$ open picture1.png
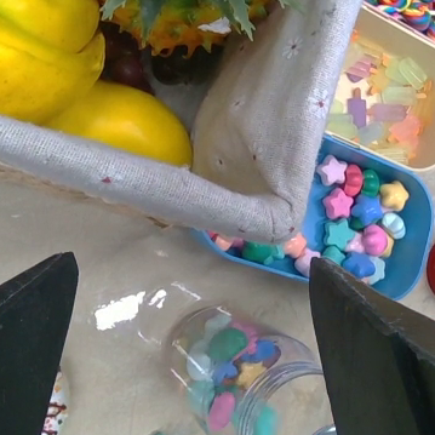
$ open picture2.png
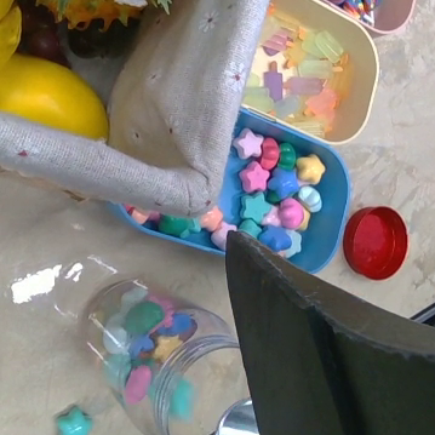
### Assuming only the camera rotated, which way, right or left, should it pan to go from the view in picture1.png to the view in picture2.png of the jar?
Right.

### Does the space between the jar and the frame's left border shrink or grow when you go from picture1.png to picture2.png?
Shrink.

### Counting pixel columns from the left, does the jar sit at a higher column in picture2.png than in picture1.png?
No.

